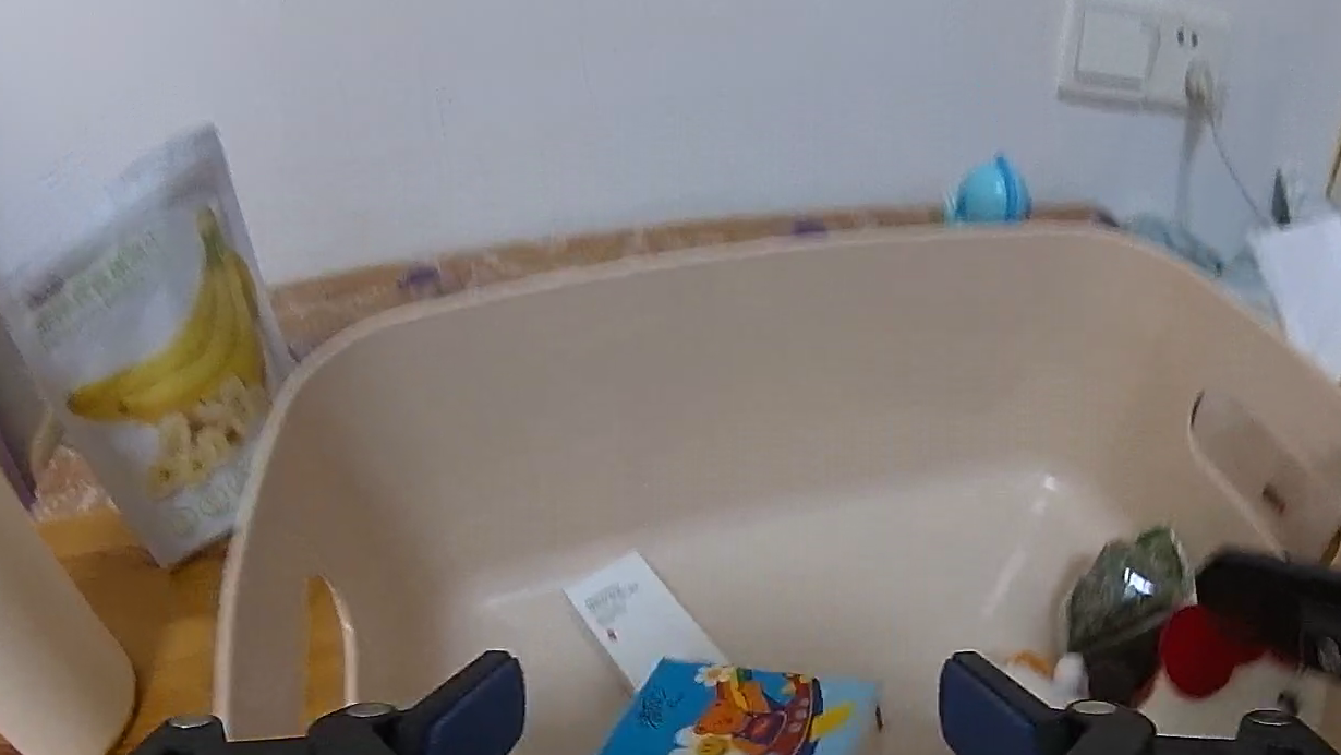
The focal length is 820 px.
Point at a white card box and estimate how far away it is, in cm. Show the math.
Position in the image: (633, 619)
Edges: (606, 652), (677, 601)
Apparent size = sqrt((677 - 606)^2 + (652 - 601)^2) = 87 px
Actual size: about 2.9 cm
Depth = focal length * actual size / apparent size = 820 * 2.9 / 87 = 27.3 cm
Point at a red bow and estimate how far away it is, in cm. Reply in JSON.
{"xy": [1211, 668], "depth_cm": 15.3}
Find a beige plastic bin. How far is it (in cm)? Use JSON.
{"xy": [846, 324], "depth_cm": 26.0}
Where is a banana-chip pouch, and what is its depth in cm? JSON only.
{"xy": [154, 346], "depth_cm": 25.2}
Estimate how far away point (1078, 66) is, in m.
0.49
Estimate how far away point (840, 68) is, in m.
0.47
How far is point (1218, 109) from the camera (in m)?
0.54
